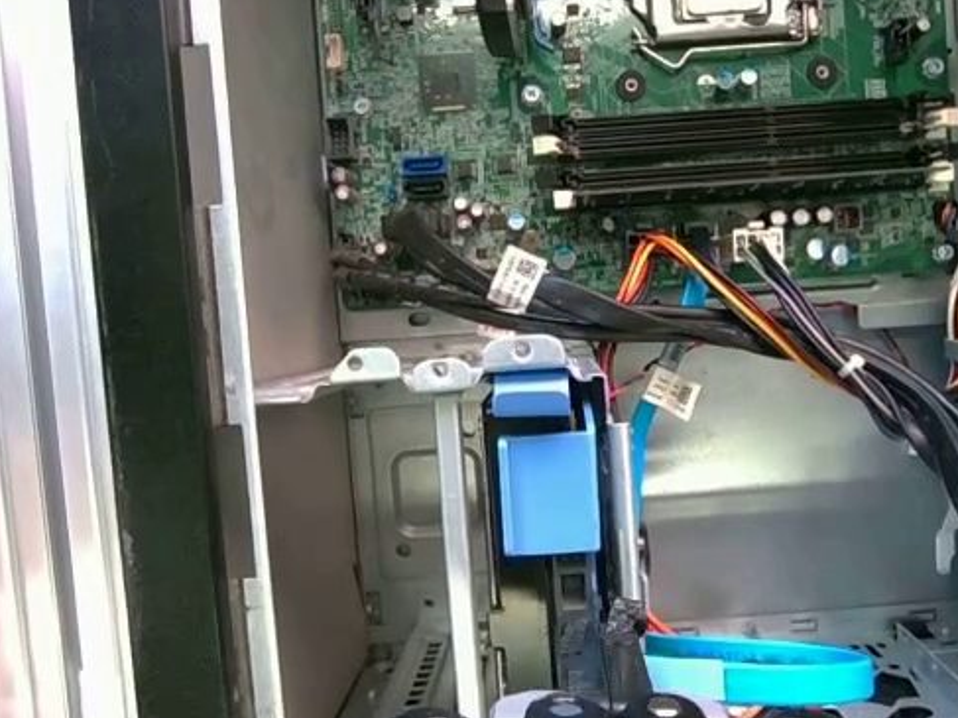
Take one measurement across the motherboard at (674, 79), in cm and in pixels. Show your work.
Real size ≈ 24.5 cm
Opposite edges: (323, 79), (949, 79)
Apparent size = 949 − 323 = 626 px
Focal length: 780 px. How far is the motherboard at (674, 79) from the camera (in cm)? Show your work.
Depth = focal length × real size / apparent size = 780 × 24.5 / 626 = 30.5 cm
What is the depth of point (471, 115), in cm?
30.4
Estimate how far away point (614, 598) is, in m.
0.180
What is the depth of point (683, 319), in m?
0.257
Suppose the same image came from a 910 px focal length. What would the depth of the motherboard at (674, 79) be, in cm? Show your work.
Depth = focal length × real size / apparent size = 910 × 24.5 / 626 = 35.6 cm
